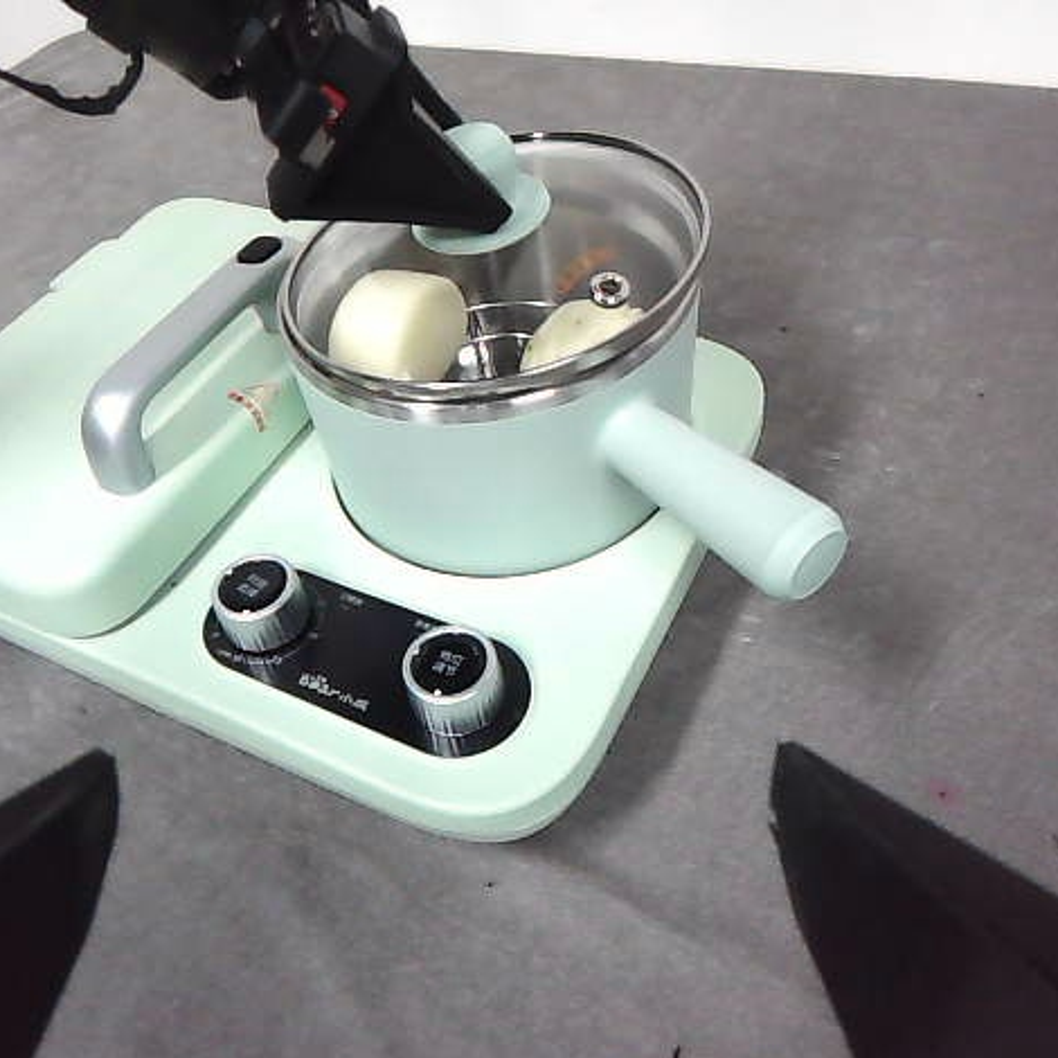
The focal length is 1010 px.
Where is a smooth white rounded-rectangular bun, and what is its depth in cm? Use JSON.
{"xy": [397, 327], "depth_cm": 39.0}
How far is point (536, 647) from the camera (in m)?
0.36
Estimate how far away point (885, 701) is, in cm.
38.6
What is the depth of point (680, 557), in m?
0.38
